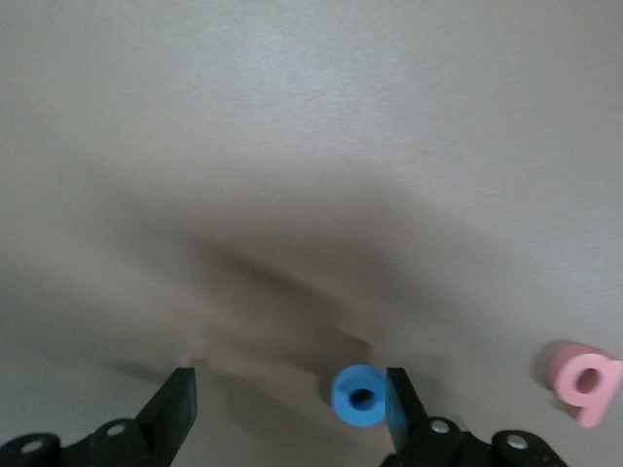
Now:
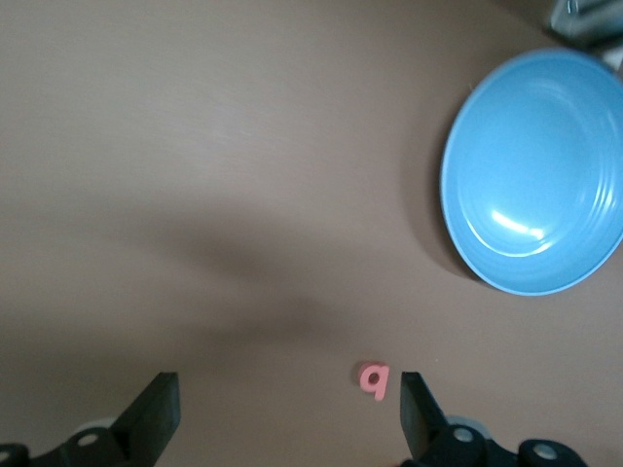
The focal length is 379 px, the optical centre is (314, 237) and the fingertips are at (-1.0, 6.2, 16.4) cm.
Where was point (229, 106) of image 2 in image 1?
out of view
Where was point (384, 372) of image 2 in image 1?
[615, 370]
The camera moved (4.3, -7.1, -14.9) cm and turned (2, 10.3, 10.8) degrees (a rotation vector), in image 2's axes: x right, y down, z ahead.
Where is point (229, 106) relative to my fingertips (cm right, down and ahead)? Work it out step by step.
Same point in image 1: out of view, so can't triangulate
Depth ≈ 27.2 cm
Right of the camera = (x - centre x) · depth / focal length = (229 - 314) · 27.2 / 379 = -6.1 cm
Down from the camera = (y - centre y) · depth / focal length = (106 - 237) · 27.2 / 379 = -9.4 cm
Offset = (right, down, depth) - fingertips = (-6.1, -9.4, 27.2) - (-1.0, 6.2, 16.4) = (-5.1, -15.6, 10.8) cm
Between the fingers? no
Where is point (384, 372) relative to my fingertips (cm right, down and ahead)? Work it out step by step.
Same point in image 1: (615, 370)
Lens distortion: small
With the camera's turn undone = (615, 370) rotated by (-2, -10.3, -10.8) degrees = (537, 322)
Shift in x = 537 - 384 = 153 px
Pixels from centre = 537 - 314 = 223 px
Depth = (focal length · move right - pixels from centre · move ahead) / shift = (379 · 4.3 - 223 · (-14.9)) / 153 = (1629.7 - (-3322.7)) / 153 = 4952.4 / 153 = 32.4 cm
Right of the camera = (x - centre x) · depth / focal length = (384 - 314) · 32.4 / 379 = 6.0 cm
Down from the camera = (y - centre y) · depth / focal length = (372 - 237) · 32.4 / 379 = 11.5 cm
Offset = (right, down, depth) - fingertips = (6.0, 11.5, 32.4) - (-1.0, 6.2, 16.4) = (7.0, 5.3, 16.0) cm
Between the fingers? no
